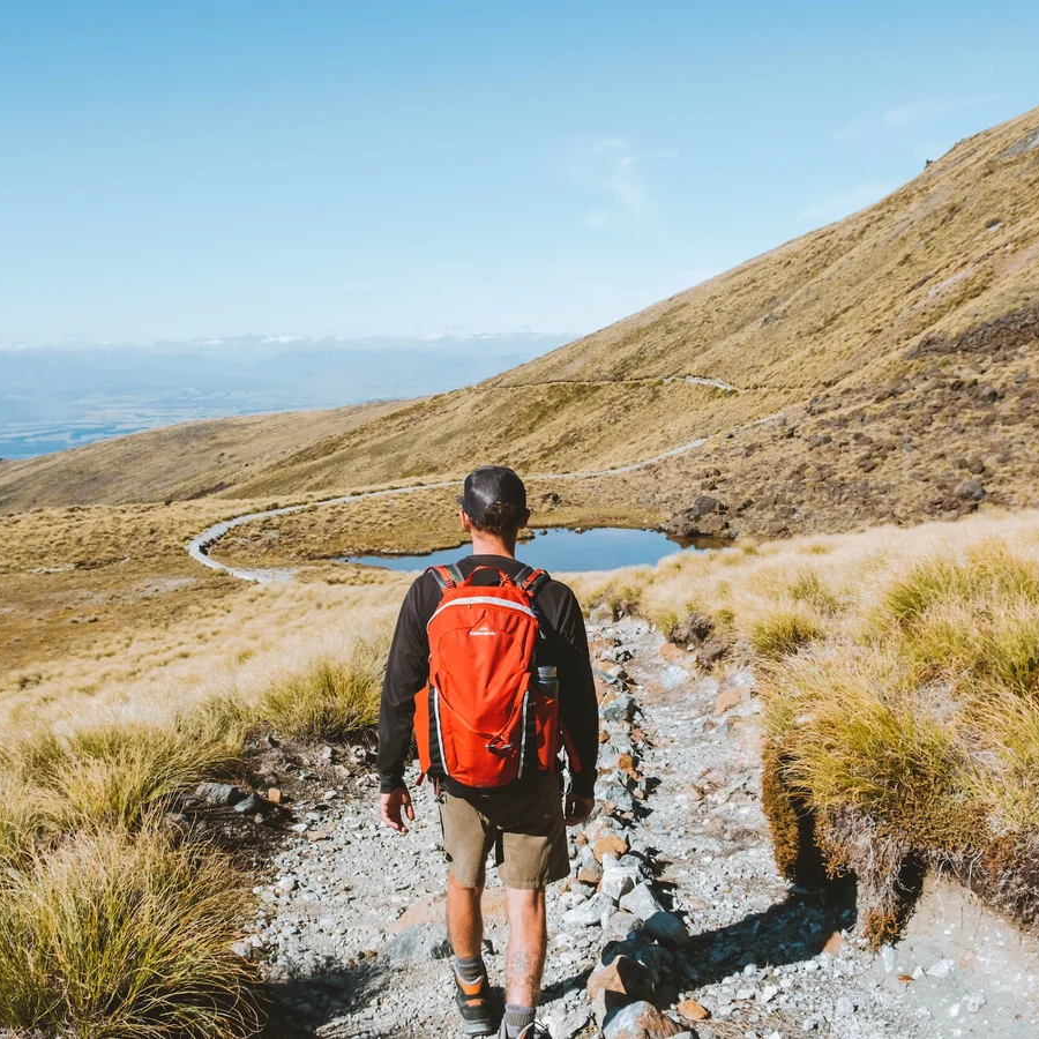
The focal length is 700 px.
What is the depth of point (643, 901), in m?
4.520
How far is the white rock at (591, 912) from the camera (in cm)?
458.8
